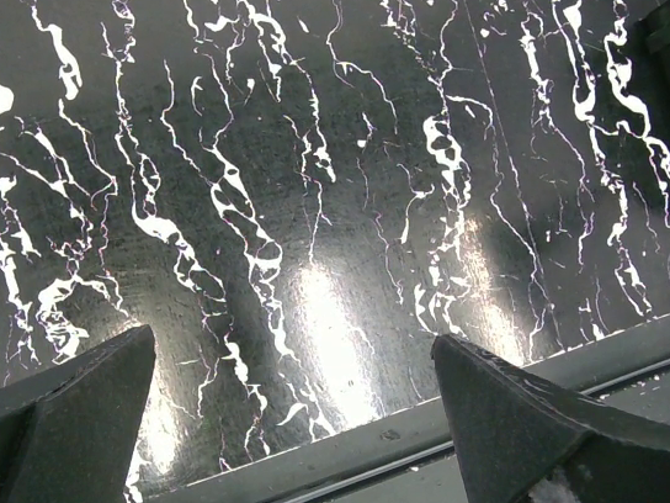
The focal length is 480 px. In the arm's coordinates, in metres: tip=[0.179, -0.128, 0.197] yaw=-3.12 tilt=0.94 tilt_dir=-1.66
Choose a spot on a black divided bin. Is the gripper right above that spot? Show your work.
Black divided bin: pixel (669, 24)
Going straight down, the gripper lands at: (257, 326)
Gap right in the picture ≈ 0.315 m
Gap up in the picture ≈ 0.237 m
Picture right, in the arm's axes = (cos(yaw), sin(yaw)) = (cos(-3.12), sin(-3.12)) = (-1.000, -0.022)
Picture up, in the arm's axes = (-sin(yaw), cos(yaw)) = (0.022, -1.000)
Move = gap right × picture right + gap up × picture up = 0.315 × (-1.000, -0.022) + 0.237 × (0.022, -1.000) = (-0.310, -0.244) m
Target = tip + move = (0.179, -0.128) + (-0.310, -0.244) = (-0.131, -0.372) m
Distance to move = √((-0.310)² + (-0.244)²) = 0.395 m
Lined up (within 0.02 m)? 0.395 ≥ 0.02, so no
